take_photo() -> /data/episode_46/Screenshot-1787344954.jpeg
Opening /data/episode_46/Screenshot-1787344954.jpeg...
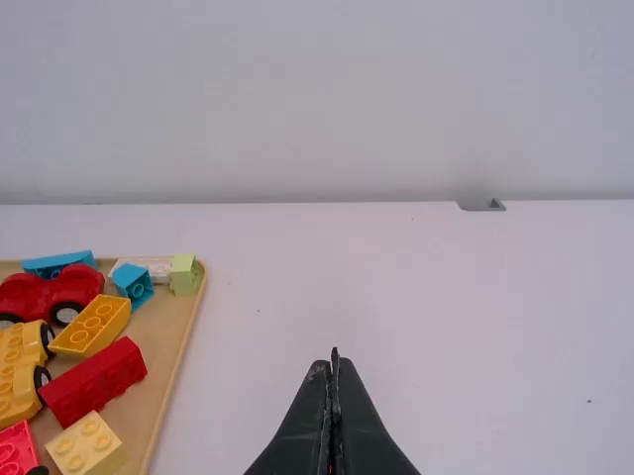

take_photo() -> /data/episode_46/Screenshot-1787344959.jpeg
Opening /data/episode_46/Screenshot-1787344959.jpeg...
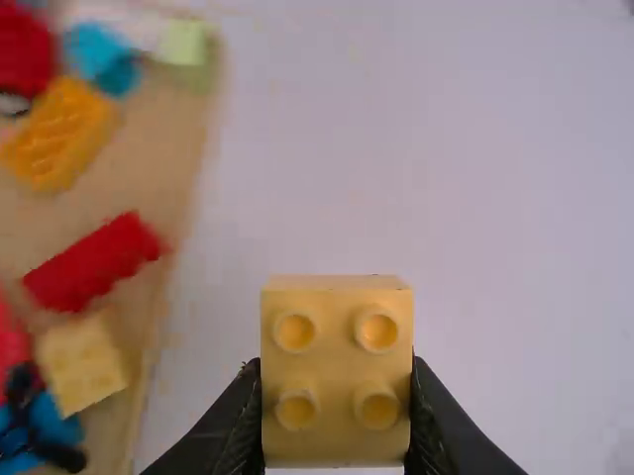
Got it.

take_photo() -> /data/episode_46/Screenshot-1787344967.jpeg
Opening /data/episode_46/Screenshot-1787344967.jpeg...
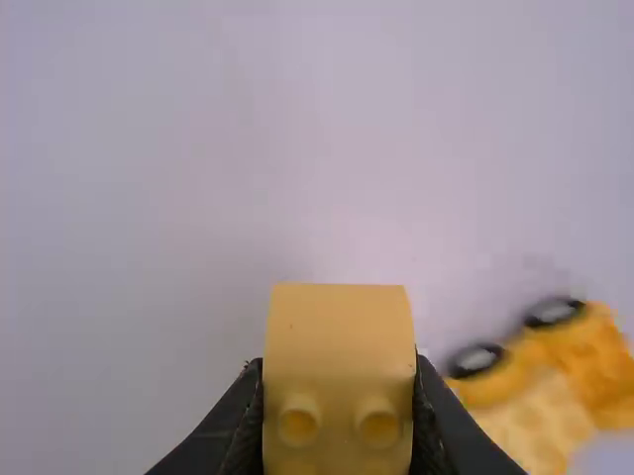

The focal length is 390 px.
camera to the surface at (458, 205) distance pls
The distance from the camera to the surface at (458, 205) comes out to 8.3 inches.
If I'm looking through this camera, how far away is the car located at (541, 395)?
The camera sees the car located at (541, 395) at a depth of 6.6 inches.
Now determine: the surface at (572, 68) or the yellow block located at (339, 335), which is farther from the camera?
Comparing how far the surface at (572, 68) and the yellow block located at (339, 335) are from the camera, the farther is the surface at (572, 68).
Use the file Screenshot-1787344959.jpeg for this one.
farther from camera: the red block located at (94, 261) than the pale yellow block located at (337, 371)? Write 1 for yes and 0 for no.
1
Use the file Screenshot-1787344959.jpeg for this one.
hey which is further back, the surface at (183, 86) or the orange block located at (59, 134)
Seen from the camera, of the surface at (183, 86) and the orange block located at (59, 134) the further one is the surface at (183, 86).
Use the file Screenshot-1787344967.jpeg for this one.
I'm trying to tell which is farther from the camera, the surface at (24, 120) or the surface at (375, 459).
Ranking the surface at (24, 120) and the surface at (375, 459) by depth, the farther comes out as the surface at (24, 120).
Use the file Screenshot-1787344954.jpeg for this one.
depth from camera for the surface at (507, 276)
The camera is separated from the surface at (507, 276) by 16.6 inches.
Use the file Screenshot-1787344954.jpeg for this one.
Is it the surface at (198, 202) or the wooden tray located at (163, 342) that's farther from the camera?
In terms of distance to the camera, between the surface at (198, 202) and the wooden tray located at (163, 342) the larger belongs to the surface at (198, 202).
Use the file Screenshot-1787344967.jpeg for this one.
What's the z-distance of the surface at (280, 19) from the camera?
The depth of the surface at (280, 19) is 8.2 inches.
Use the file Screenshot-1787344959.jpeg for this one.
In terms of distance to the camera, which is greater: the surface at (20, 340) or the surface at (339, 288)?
Between the surface at (20, 340) and the surface at (339, 288), the greater distance from the camera belongs to the surface at (20, 340).
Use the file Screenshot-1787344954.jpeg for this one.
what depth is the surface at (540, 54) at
The camera sees the surface at (540, 54) at a depth of 19.8 inches.
